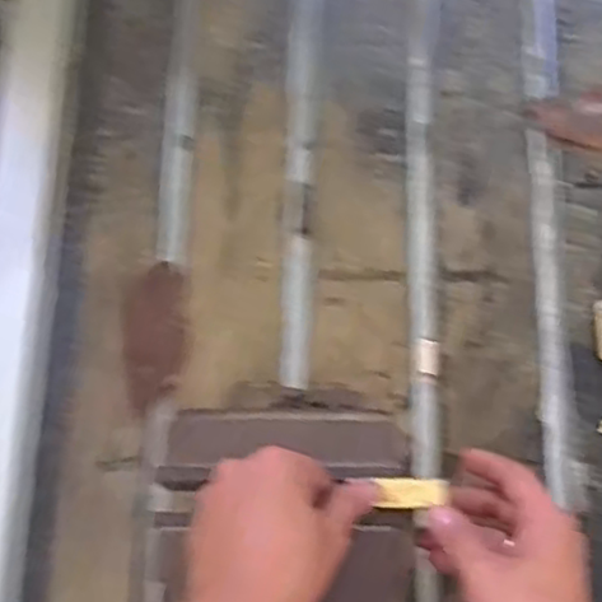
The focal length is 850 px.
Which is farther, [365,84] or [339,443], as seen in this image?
[365,84]

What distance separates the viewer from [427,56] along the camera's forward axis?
742 millimetres

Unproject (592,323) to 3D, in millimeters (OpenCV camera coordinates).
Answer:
(222, 17, 632)

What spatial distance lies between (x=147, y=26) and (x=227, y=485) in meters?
0.471

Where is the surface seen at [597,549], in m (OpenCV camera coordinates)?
(0.214, 0.179, 0.584)

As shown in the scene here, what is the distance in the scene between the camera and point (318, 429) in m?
0.522

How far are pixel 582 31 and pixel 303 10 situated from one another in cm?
24.1

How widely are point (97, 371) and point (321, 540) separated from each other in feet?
0.907

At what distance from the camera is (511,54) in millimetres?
737

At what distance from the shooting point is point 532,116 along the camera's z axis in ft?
2.346

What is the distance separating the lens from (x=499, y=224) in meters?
0.677

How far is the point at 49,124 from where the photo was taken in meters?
0.761

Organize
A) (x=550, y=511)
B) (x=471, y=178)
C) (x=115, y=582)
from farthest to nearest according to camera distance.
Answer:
(x=471, y=178) > (x=115, y=582) > (x=550, y=511)

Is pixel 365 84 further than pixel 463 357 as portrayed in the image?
Yes

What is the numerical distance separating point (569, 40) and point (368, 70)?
0.176 m

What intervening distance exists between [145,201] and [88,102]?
0.384 feet

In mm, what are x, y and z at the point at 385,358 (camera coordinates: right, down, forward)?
(64, 44, 647)

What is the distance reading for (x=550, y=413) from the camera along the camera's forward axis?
0.628 m

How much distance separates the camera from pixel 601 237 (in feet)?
2.207

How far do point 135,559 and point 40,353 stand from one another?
0.172 metres

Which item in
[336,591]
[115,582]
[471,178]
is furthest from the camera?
[471,178]

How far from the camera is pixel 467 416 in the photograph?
618mm

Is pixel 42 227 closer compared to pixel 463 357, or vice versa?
pixel 463 357
